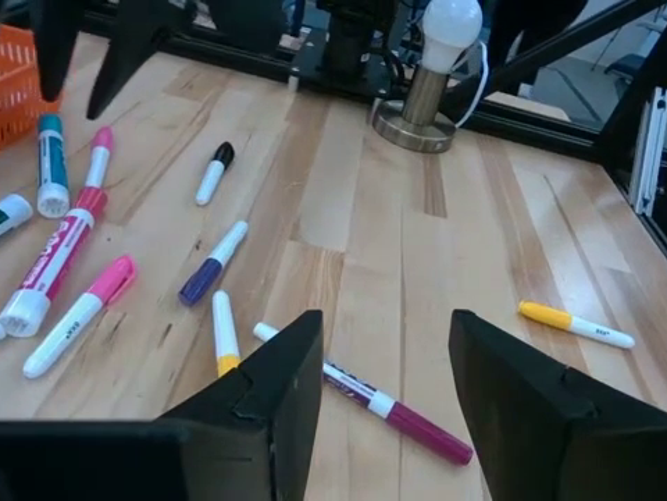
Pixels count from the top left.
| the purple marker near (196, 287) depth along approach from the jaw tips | 15.1 cm. |
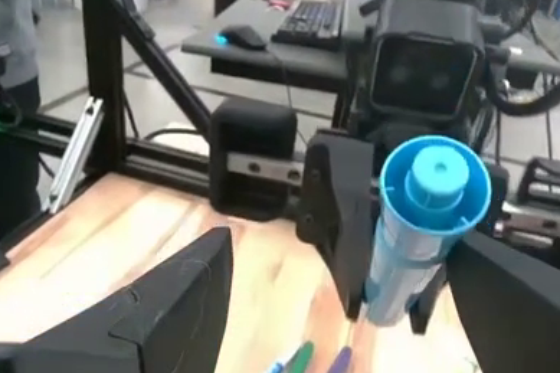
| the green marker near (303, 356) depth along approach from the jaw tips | 23.6 cm. |
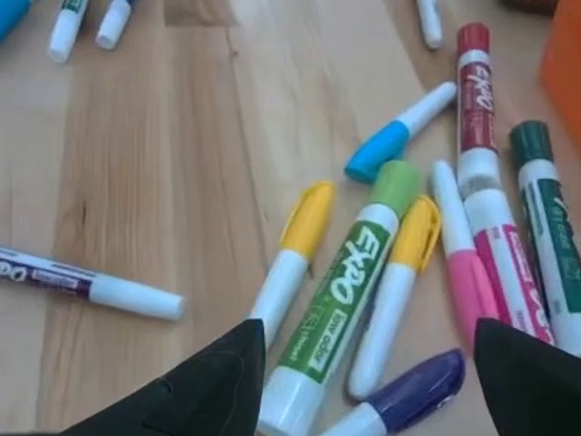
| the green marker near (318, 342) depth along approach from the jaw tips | 3.0 cm. |
